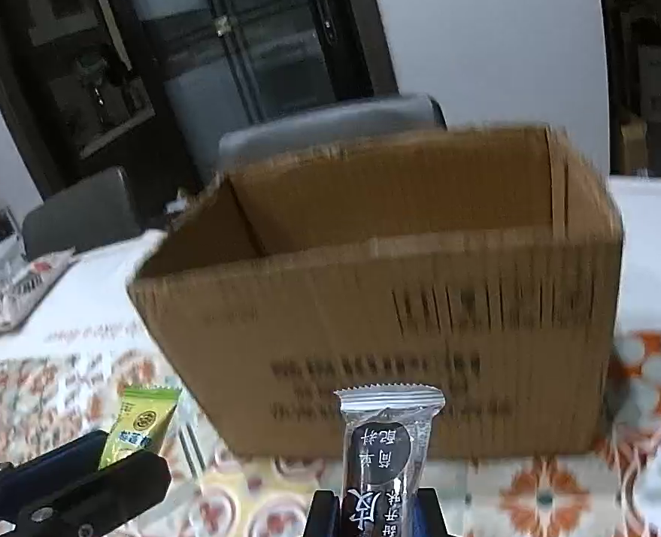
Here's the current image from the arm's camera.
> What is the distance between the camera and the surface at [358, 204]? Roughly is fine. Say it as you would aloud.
thirty-three centimetres
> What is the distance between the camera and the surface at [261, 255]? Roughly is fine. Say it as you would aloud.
thirty-seven centimetres
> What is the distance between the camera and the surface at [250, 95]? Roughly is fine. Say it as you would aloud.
one hundred fifty centimetres
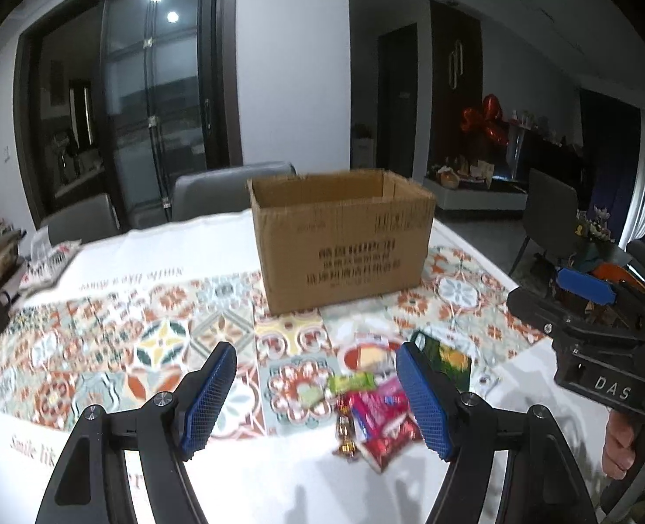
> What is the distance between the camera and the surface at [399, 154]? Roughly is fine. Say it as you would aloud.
two hundred ninety-four centimetres
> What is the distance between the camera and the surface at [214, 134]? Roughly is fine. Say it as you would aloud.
one hundred twenty-seven centimetres
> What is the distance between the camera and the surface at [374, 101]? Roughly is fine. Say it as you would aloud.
three hundred thirteen centimetres
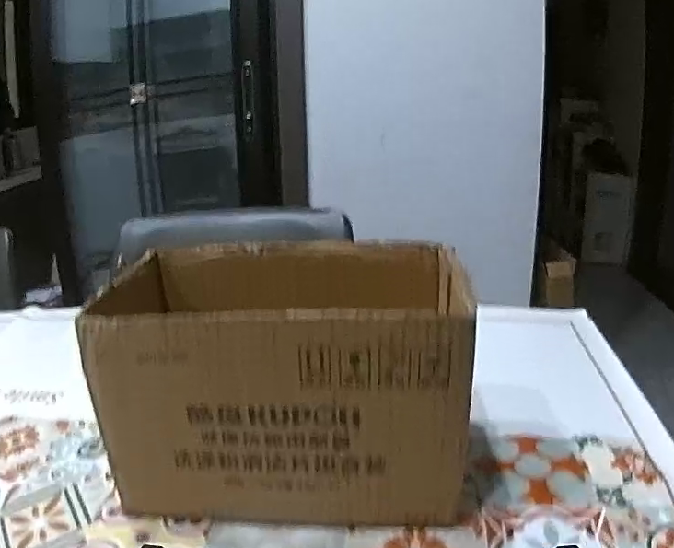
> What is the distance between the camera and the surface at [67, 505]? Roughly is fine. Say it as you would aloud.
thirty-seven centimetres
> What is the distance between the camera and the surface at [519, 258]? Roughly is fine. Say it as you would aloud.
one hundred forty-seven centimetres
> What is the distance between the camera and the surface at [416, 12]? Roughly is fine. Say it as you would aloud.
one hundred thirty-one centimetres
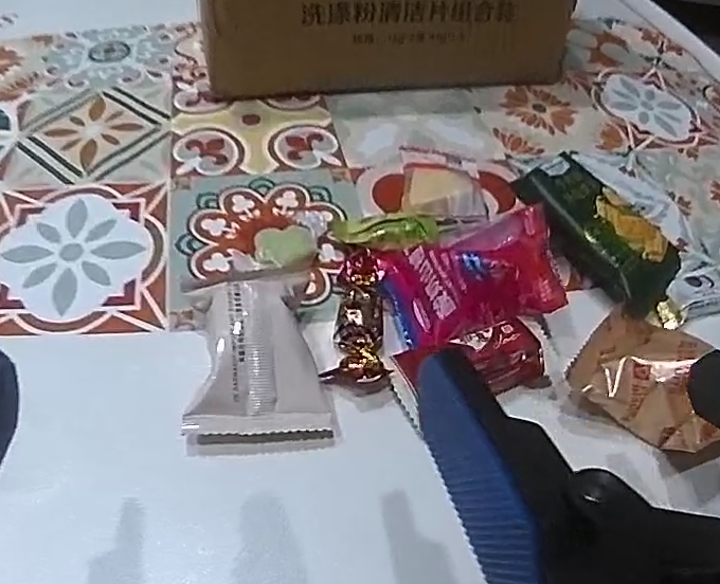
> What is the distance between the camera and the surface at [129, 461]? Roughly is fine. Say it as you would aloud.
twenty-one centimetres
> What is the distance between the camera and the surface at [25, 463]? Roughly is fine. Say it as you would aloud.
twenty centimetres
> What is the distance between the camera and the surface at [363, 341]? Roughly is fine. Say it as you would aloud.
twenty-five centimetres
